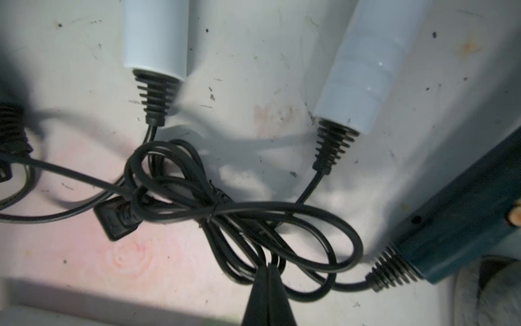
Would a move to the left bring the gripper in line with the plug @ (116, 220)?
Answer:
Yes.
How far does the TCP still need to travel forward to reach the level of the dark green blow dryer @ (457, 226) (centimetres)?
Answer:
Only counting the approach direction, the dark green blow dryer @ (457, 226) is forward of the fingertip plane by 1.6 centimetres.
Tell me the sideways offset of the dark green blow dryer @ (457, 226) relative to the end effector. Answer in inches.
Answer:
The side-to-side move that centers the gripper on the dark green blow dryer @ (457, 226) is 4.2 inches to the right.
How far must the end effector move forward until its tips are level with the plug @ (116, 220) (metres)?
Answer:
Measured along the approach axis, the fingertips are short of the plug @ (116, 220) by 0.032 metres.
